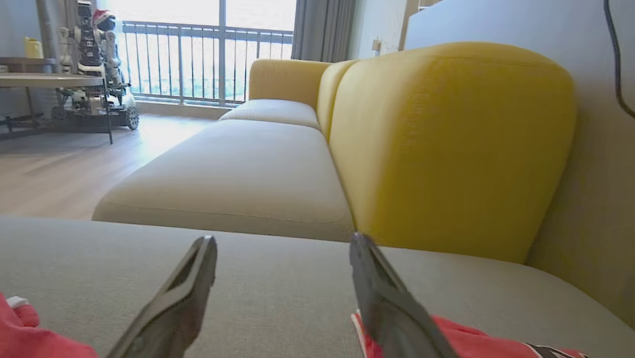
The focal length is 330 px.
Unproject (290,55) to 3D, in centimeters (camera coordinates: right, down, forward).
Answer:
(-27.4, -123.7, 340.4)

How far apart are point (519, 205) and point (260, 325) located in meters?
0.47

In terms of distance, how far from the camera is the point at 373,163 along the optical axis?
0.66 m

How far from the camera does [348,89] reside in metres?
1.19

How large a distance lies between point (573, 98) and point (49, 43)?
3.56 metres

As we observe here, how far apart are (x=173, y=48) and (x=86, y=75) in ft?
4.53

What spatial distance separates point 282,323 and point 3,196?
1670 millimetres

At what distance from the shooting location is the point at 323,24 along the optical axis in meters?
3.22

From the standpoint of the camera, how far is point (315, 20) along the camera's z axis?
3.21 m

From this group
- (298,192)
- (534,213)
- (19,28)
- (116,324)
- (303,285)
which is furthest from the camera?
(19,28)

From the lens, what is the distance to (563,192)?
22.17 inches

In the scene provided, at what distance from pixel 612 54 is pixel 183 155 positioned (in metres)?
0.88

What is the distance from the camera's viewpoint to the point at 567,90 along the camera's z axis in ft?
1.72

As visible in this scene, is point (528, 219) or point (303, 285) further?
point (528, 219)

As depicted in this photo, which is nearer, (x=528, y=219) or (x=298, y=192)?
(x=528, y=219)

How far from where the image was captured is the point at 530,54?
54.3 centimetres

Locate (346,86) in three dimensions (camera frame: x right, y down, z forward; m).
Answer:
(0.105, -0.342, 1.284)

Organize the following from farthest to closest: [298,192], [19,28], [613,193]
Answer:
[19,28], [298,192], [613,193]

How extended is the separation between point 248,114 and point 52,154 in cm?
131.2

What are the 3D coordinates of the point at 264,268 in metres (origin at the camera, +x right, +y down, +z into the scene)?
(-0.061, 0.104, 0.385)

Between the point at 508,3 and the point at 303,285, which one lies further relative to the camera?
the point at 508,3

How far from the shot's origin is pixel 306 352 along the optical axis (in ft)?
0.91

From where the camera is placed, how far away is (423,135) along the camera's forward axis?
562 millimetres
